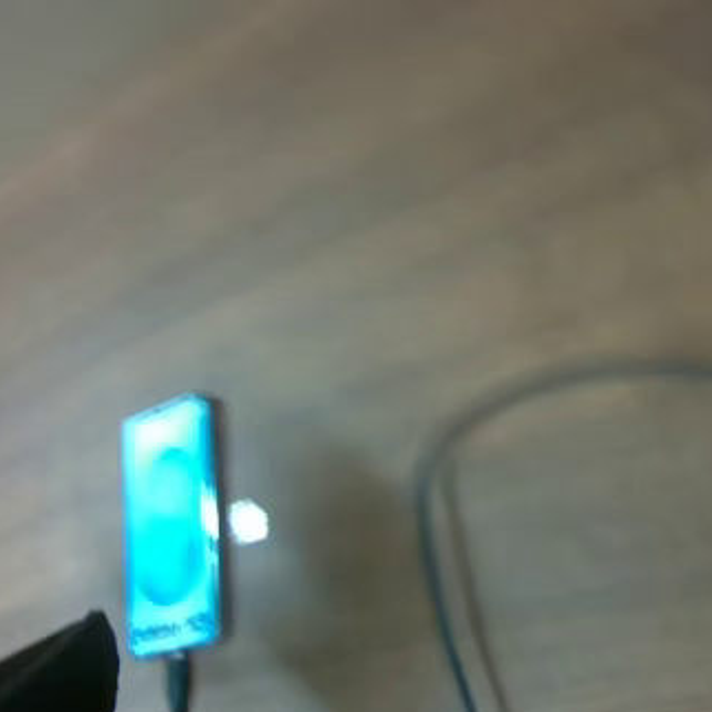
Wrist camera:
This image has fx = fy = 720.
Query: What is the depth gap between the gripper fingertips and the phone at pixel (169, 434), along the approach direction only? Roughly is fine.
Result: 12 inches
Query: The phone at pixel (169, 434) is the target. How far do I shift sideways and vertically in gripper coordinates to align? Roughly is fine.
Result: 7 inches left, then 5 inches down
